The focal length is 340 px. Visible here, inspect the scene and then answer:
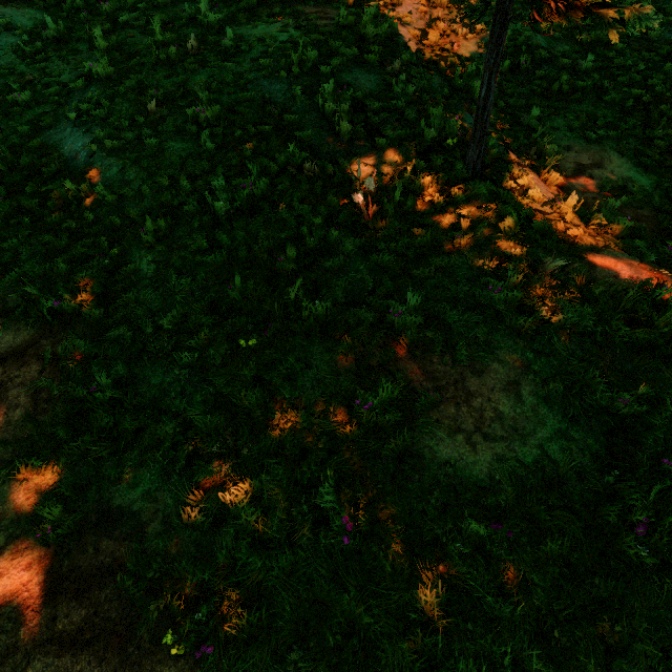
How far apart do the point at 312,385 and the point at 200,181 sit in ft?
12.6

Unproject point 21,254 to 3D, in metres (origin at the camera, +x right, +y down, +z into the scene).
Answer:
(-4.81, -1.24, 5.14)

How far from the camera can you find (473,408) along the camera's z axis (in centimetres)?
333

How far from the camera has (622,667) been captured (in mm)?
2377

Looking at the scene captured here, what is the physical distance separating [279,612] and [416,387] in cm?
226

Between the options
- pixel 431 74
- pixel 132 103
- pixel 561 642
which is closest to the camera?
pixel 561 642

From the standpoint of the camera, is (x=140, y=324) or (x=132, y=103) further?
(x=132, y=103)

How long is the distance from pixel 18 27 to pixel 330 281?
11.3 meters

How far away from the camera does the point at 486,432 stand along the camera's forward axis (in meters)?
3.20

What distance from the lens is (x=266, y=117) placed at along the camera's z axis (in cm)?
611

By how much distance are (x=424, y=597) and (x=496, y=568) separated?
62 cm

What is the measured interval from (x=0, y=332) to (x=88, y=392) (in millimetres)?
1815

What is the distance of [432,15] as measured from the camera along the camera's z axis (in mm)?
8461

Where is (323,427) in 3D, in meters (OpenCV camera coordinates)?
(-0.12, 0.92, 3.38)

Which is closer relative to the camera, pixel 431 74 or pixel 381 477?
pixel 381 477

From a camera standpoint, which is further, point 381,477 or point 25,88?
point 25,88

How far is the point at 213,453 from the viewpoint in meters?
3.37

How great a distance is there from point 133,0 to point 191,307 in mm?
9407

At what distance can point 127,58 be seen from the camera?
7.11 meters

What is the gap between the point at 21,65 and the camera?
7.83 meters

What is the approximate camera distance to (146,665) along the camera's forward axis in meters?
2.65

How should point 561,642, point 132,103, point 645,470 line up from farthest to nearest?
1. point 132,103
2. point 645,470
3. point 561,642

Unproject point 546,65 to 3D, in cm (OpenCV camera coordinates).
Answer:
(506, -649, 807)
